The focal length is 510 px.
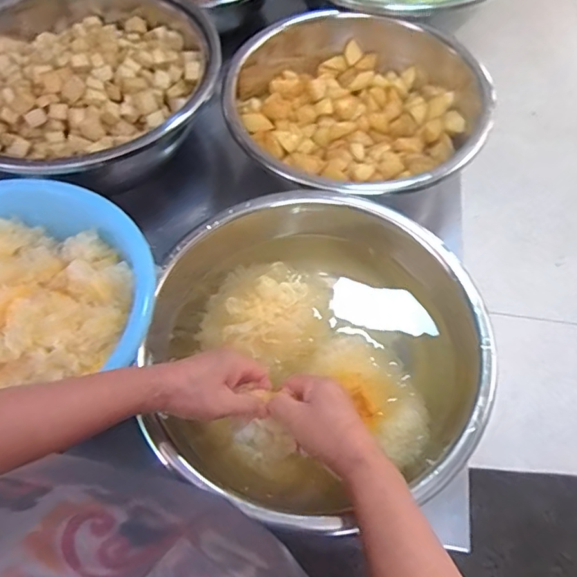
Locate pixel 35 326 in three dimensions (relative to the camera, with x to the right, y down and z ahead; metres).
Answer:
(-0.260, 0.039, 0.526)

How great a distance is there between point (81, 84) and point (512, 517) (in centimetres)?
138.8

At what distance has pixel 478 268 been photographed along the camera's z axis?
160.6 centimetres

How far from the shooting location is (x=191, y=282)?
2.150 feet

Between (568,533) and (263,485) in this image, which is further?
(568,533)

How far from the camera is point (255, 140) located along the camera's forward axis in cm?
77.7

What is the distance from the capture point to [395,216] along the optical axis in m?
0.638

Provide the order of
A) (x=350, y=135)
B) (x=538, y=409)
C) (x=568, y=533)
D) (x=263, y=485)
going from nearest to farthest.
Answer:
(x=263, y=485)
(x=350, y=135)
(x=568, y=533)
(x=538, y=409)

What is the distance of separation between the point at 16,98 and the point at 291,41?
42.3 centimetres

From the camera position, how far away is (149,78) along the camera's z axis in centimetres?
77.1

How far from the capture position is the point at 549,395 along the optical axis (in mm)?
1482

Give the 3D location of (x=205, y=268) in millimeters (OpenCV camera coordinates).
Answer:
(-107, -26, 658)

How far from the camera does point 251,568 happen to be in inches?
10.69

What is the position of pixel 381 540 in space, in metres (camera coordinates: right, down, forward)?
(0.069, 0.186, 0.378)

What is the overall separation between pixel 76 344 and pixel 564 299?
154.0 cm

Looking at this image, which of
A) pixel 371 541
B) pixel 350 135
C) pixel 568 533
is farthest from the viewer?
pixel 568 533

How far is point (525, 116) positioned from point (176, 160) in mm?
1735

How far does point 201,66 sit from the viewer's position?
0.782m

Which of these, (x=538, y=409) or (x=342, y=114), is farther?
(x=538, y=409)

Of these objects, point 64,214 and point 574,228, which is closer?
point 64,214

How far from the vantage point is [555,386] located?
58.97 inches

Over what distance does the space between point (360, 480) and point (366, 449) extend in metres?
0.031
